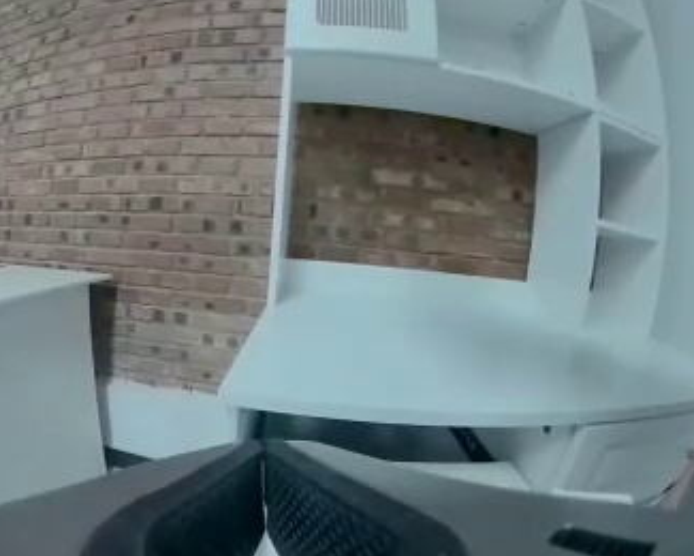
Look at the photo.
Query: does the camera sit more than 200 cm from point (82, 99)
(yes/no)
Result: No.
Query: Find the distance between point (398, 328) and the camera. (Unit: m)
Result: Somewhere near 0.585 m.
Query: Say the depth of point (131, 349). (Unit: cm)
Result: It's roughly 89.6 cm from the lens.
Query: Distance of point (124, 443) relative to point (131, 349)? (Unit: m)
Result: Around 0.376 m.
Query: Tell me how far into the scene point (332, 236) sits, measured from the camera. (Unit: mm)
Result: It's roughly 933 mm from the lens.
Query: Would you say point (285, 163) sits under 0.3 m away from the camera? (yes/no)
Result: No.
